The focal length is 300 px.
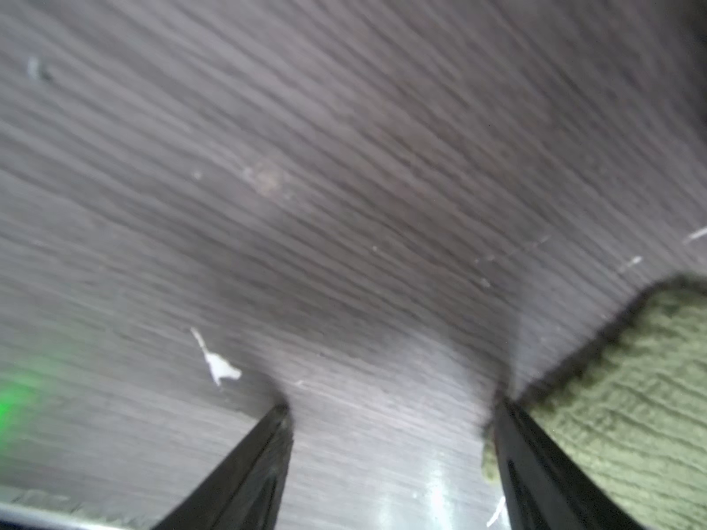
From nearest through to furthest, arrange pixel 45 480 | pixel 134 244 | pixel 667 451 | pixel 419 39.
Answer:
pixel 419 39 → pixel 134 244 → pixel 667 451 → pixel 45 480

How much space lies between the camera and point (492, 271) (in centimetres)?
6.6

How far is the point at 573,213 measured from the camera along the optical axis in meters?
0.058

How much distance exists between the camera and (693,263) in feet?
0.203

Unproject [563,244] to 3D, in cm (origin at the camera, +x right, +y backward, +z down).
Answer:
(4.7, -6.2, -0.4)

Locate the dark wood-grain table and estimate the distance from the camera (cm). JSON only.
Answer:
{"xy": [325, 184], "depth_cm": 5.9}

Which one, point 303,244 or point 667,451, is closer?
point 303,244

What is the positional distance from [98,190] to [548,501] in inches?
4.40

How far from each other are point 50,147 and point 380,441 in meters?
0.107

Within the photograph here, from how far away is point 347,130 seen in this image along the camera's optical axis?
0.053 metres

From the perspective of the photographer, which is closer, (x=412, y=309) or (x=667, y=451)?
(x=412, y=309)

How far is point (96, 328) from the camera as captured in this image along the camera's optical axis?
0.265 ft

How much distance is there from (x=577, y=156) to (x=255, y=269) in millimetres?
70

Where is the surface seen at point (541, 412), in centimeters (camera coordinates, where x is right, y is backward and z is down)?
(6.1, -9.0, 4.4)

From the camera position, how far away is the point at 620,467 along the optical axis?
0.101 m

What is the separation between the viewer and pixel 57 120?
0.056 meters

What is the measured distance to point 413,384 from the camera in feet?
0.285

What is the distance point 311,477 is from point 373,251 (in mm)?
93
